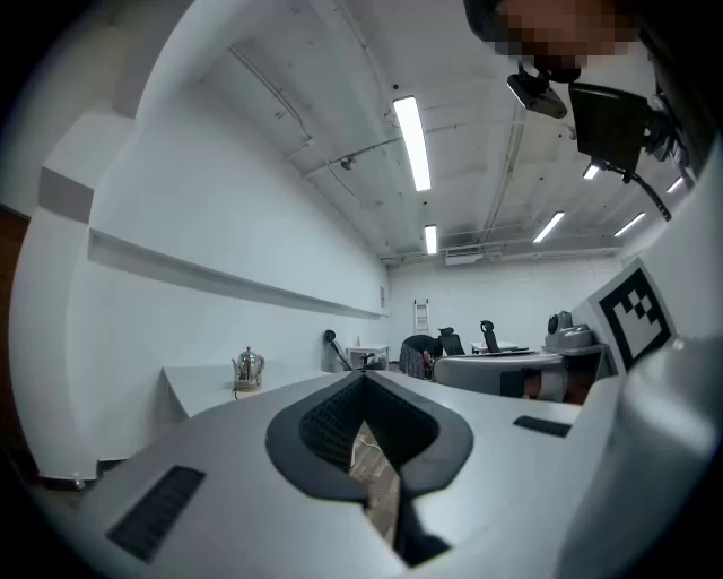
> Find the kettle and give the pixel.
249,368
> What is the distance between the camera and point 437,314 in cm?
It's 458 centimetres away.
